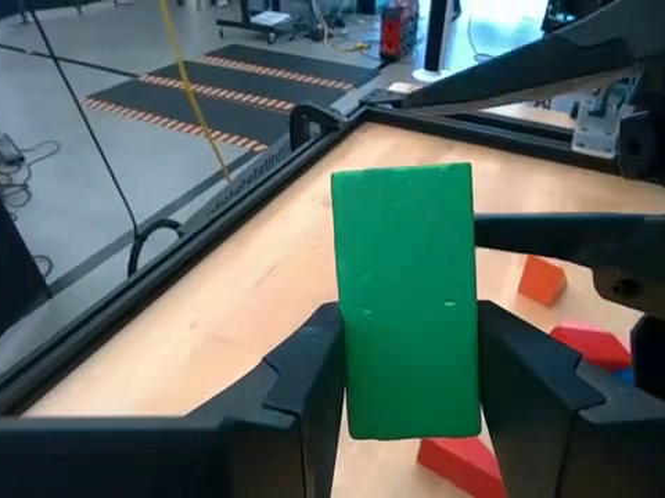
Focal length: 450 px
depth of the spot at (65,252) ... 6 feet.
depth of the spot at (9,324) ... 5 feet.
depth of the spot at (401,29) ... 12 feet.
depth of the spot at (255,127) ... 9 feet.
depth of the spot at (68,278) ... 5 feet.
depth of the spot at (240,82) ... 11 feet.
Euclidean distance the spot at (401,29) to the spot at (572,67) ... 13 feet.
